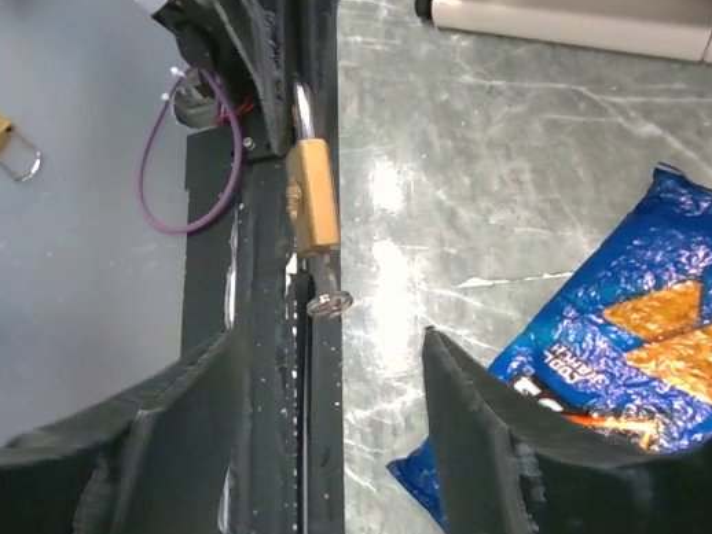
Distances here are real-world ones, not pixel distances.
How much is the distance from pixel <17, 143> to pixel <37, 205>?
3.9in
How much is the distance from pixel <451, 262> to pixel <543, 435>?
14.8in
How much is the distance from pixel <303, 504> to pixel <388, 2>?
19.0in
Is pixel <17, 143> more remote from the camera than pixel <388, 2>? Write 1 for yes and 0 for no.
1
What depth does the camera see pixel <37, 205> at?
24.4in
What's the range from the camera to pixel <303, 504>?
16.9in
Find the depth of pixel <451, 262>.
17.7in
If I'm looking through this camera, how far away is pixel <382, 65>?
20.9in
